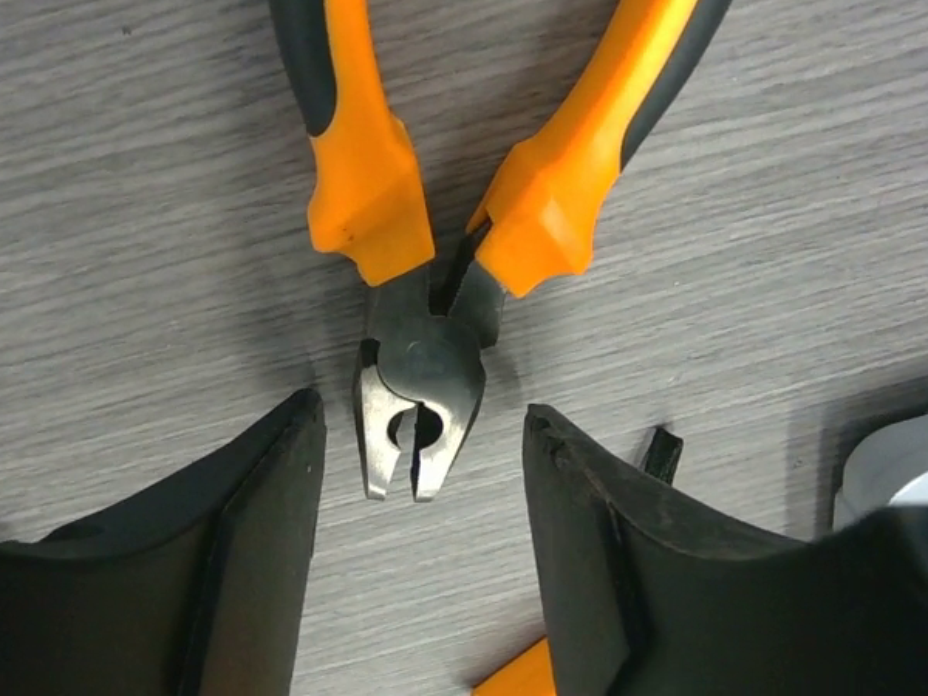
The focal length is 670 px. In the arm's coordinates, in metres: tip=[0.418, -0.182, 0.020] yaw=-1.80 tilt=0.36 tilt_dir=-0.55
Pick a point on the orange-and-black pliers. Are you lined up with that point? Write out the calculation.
Orange-and-black pliers: at (430, 325)
Where the gripper would land: (418, 408)
Gap right in the picture ≈ 0.001 m
Gap up in the picture ≈ 0.030 m
Picture right, in the arm's axes = (cos(yaw), sin(yaw)) = (cos(-1.80), sin(-1.80)) = (-0.227, -0.974)
Picture up, in the arm's axes = (-sin(yaw), cos(yaw)) = (0.974, -0.227)
Move = gap right * picture right + gap up * picture up = 0.001 * (-0.227, -0.974) + 0.030 * (0.974, -0.227) = (0.029, -0.008) m
New position = tip + move = (0.418, -0.182) + (0.029, -0.008) = (0.447, -0.190) m
Length of the move = sqrt(0.029^2 + (-0.008)^2) = 0.030 m
Lined up (within 0.02 m)? 0.030 >= 0.02, so no
